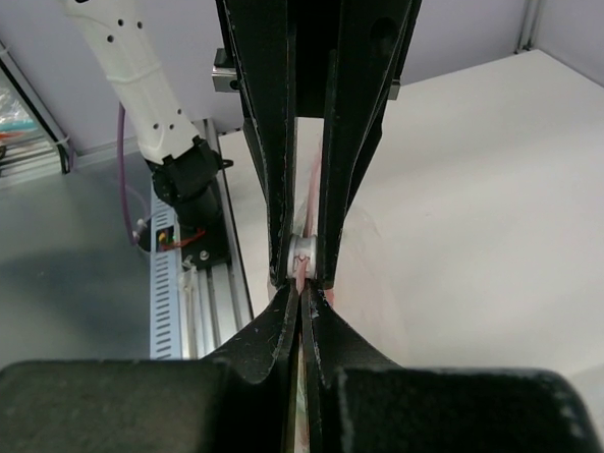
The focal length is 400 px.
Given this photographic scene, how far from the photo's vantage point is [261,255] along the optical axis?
22.68 inches

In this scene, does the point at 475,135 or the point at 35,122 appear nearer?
the point at 475,135

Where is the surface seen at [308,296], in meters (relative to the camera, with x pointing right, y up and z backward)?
(0.002, -0.022, -0.125)

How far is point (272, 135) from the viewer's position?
0.12 metres

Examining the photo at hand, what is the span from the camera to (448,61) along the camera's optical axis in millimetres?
897

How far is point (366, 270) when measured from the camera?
1.714 feet

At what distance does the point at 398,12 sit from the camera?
0.11 metres

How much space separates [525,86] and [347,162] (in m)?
0.80

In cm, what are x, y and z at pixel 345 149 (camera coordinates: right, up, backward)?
(1.4, 2.4, -12.3)

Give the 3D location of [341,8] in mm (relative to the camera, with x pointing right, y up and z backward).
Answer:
(11, 60, -110)

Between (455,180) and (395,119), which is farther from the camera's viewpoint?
(395,119)

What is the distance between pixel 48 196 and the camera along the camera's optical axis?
29.85 inches

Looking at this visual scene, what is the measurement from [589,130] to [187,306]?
687 millimetres

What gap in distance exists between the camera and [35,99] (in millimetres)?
730

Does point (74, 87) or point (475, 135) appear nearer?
point (475, 135)

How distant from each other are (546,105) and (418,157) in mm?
272

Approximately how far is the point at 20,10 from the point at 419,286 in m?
0.74

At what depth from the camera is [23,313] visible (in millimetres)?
571

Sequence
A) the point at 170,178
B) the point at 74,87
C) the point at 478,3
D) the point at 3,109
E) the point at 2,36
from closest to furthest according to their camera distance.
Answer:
the point at 170,178 → the point at 2,36 → the point at 74,87 → the point at 478,3 → the point at 3,109

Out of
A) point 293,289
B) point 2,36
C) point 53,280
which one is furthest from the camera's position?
point 2,36

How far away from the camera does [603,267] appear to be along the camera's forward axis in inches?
18.50

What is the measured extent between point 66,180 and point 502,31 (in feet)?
3.20

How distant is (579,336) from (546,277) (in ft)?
0.26
